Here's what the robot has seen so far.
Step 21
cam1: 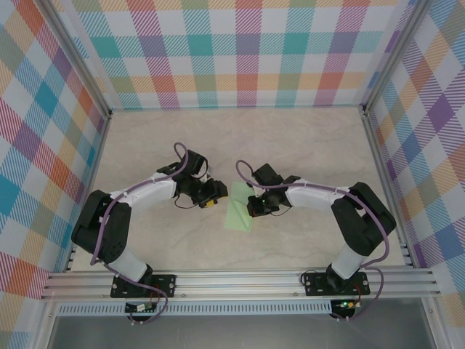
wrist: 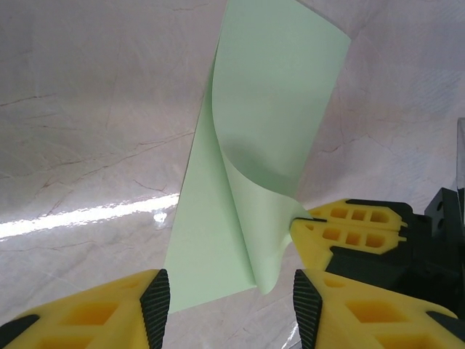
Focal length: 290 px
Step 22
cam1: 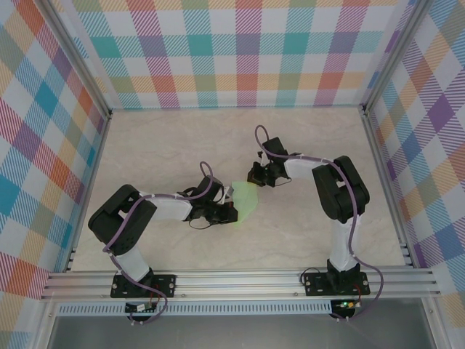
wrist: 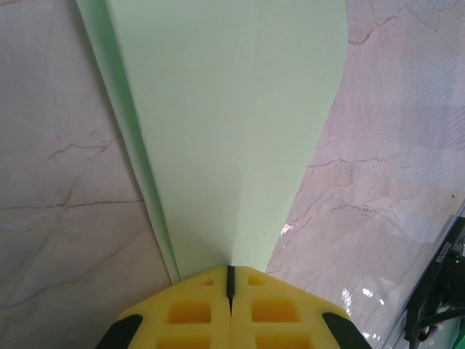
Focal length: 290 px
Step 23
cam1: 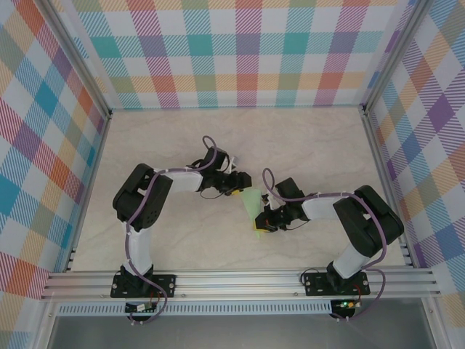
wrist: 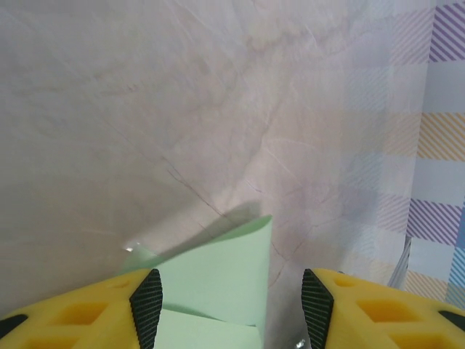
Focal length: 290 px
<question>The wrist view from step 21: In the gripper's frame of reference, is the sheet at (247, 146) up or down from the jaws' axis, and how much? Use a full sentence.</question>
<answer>The gripper's vertical error to the sheet at (247, 146), expressed in its own frame, is 1.5 cm up.</answer>
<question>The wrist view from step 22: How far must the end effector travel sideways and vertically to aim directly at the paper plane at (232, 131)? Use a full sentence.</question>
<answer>For the TCP to aim directly at the paper plane at (232, 131), the required in-plane correction is 0.1 cm to the right and 4.6 cm up.</answer>
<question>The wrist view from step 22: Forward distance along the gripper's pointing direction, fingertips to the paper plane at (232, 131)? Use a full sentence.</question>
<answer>The along-axis distance from the fingertips to the paper plane at (232, 131) works out to 1.6 cm.</answer>
